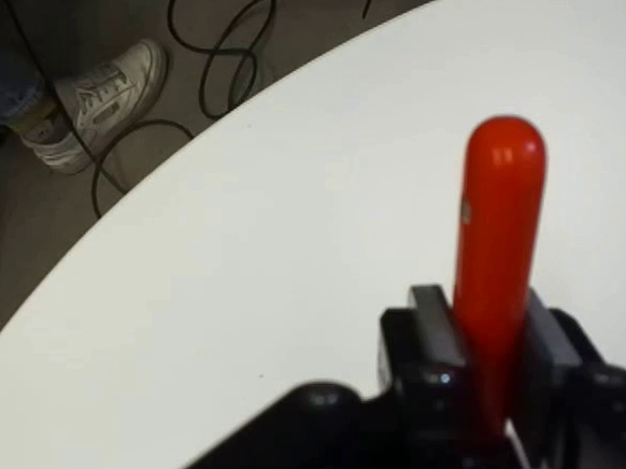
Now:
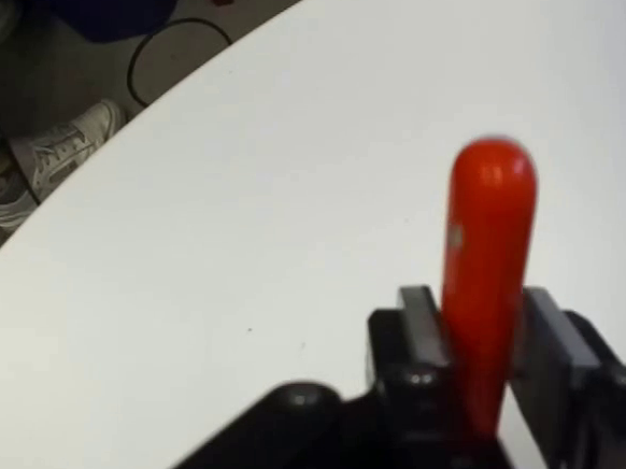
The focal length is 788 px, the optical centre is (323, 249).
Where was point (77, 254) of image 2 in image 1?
[115, 292]
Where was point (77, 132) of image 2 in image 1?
[119, 73]
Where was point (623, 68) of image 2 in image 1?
[613, 156]
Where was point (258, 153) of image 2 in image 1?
[276, 210]
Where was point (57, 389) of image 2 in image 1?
[99, 415]
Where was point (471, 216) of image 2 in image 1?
moved
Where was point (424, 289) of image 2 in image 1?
moved
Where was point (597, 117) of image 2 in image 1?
[585, 203]
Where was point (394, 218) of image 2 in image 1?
[395, 284]
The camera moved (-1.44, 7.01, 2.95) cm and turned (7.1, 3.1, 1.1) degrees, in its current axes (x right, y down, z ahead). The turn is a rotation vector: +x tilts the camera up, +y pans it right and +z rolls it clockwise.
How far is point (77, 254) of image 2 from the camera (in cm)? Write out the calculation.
In image 1: (115, 292)
Lens distortion: small
Without the rotation = (115, 292) rotated by (-7.1, -3.1, -1.1) degrees = (67, 397)
Disparity in y = 397 − 254 = 143 px
Pixels from centre = 397 − 249 = 148 px
Depth = (focal length × move down − pixels from centre × move ahead) ÷ disparity = (788 × 7.01 − 148 × 2.95) ÷ 143 = (5523.88 − 436.6) ÷ 143 = 5087.28 ÷ 143 = 35.6 cm
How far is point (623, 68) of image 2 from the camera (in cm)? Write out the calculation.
In image 1: (613, 156)
Lens distortion: small
Without the rotation = (613, 156) rotated by (-7.1, -3.1, -1.1) degrees = (563, 250)
Disparity in y = 250 − 68 = 182 px
Pixels from centre = 250 − 249 = 1 px
Depth = (focal length × move down − pixels from centre × move ahead) ÷ disparity = (788 × 7.01 − 1 × 2.95) ÷ 182 = (5523.88 − 2.95) ÷ 182 = 5520.93 ÷ 182 = 30.3 cm
